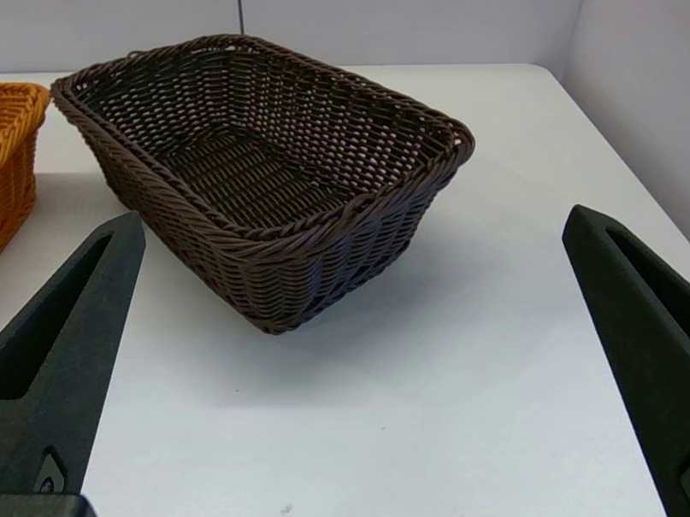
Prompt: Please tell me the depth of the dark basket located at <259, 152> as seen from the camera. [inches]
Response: 20.0

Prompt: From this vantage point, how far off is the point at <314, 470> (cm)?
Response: 28.4

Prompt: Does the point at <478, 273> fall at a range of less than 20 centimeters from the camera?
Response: no

